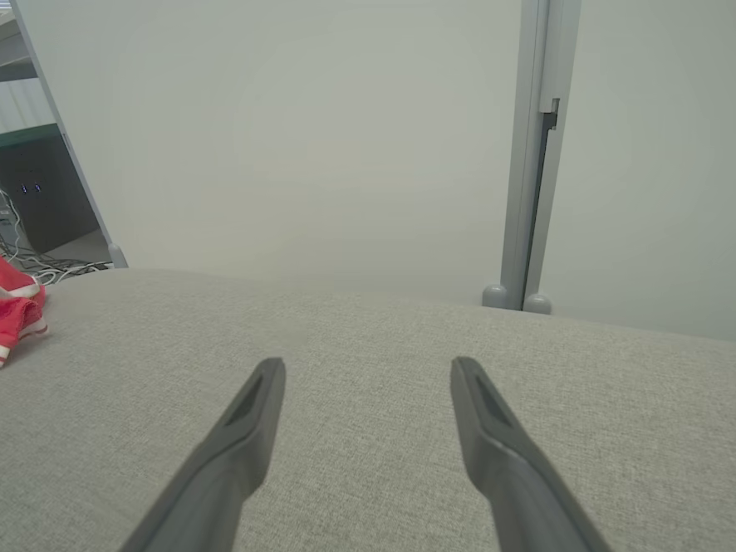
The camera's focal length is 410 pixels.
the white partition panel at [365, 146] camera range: 62.7 cm.
